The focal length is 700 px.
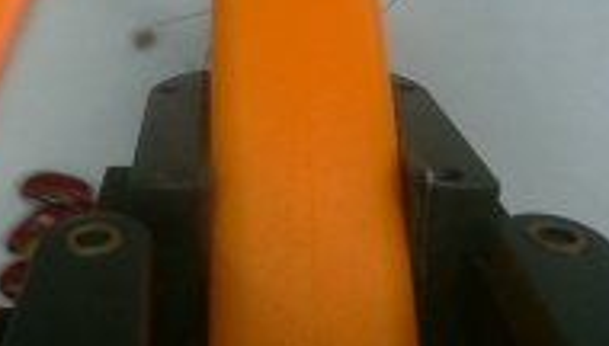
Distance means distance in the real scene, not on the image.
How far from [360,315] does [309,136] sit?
0.072ft

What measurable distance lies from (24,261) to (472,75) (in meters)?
0.111

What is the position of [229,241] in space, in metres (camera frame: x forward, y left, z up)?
(0.081, 0.009, -0.008)

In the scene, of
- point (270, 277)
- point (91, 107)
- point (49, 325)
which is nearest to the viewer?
point (49, 325)

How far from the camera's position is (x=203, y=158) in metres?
0.084

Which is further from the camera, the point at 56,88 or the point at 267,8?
the point at 56,88

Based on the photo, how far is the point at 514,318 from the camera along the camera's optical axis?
0.229 ft

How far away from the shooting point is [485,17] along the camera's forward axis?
177 mm

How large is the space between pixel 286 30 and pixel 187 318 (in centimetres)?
3.9

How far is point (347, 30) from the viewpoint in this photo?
0.302 feet

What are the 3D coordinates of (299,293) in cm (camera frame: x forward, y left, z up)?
(7.8, 0.1, -1.3)

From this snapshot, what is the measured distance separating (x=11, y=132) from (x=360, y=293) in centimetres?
11.0

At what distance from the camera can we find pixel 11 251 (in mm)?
145

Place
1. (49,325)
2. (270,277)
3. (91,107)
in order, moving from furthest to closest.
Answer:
(91,107), (270,277), (49,325)

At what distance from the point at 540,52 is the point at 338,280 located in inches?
4.60

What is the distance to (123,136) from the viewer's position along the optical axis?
158 millimetres

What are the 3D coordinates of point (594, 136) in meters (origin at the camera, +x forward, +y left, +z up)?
(0.167, -0.065, 0.009)

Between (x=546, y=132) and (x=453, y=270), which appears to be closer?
(x=453, y=270)

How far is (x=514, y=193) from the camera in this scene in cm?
15.9

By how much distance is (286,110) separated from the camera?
87 mm

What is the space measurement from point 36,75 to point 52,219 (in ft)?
0.126

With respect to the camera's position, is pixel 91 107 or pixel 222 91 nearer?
pixel 222 91

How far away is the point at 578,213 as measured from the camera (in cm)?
15.9
